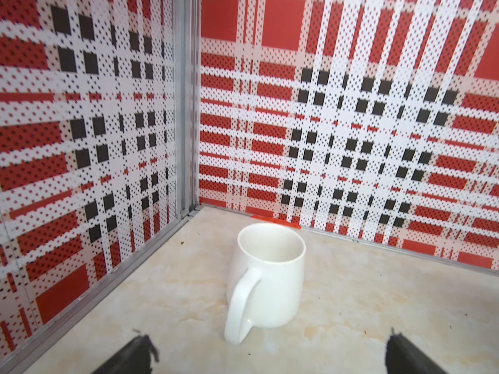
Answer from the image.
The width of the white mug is 8.4 cm.
